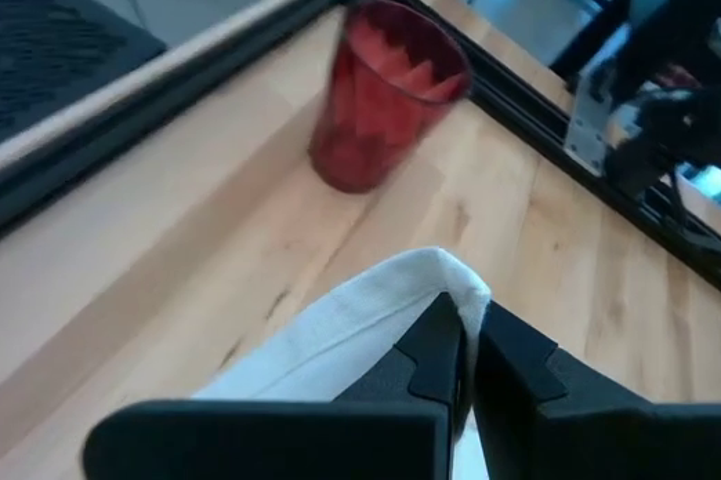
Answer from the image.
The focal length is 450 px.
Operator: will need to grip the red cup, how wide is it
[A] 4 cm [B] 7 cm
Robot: [B]
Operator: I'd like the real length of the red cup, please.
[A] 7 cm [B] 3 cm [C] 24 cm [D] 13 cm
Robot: [D]
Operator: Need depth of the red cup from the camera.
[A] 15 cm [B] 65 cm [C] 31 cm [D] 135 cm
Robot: [C]
